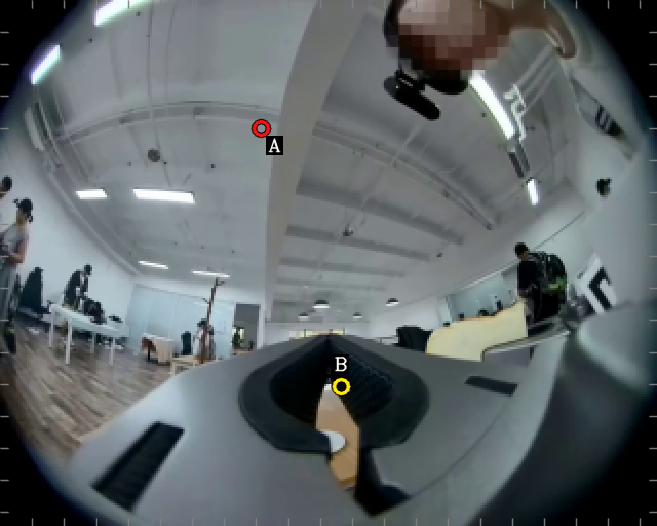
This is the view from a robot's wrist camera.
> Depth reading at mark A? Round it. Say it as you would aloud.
six feet
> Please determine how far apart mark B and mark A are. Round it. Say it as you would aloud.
nine feet
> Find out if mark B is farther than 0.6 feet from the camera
no
